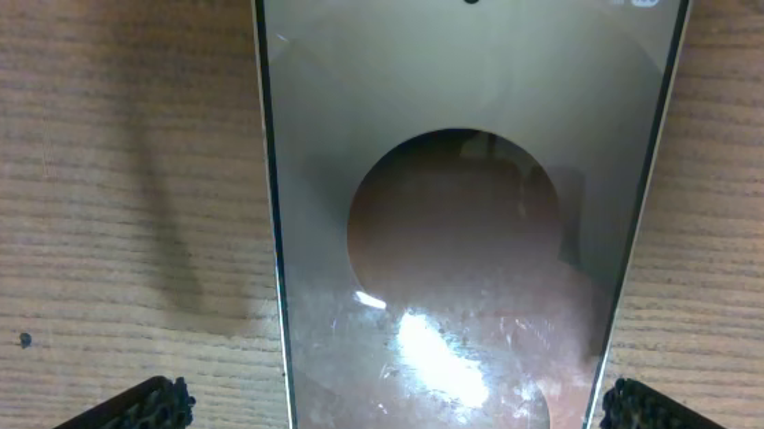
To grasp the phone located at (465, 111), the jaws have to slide right.
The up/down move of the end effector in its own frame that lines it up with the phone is 5.7 centimetres up.
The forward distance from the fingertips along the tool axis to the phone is 2.0 centimetres.
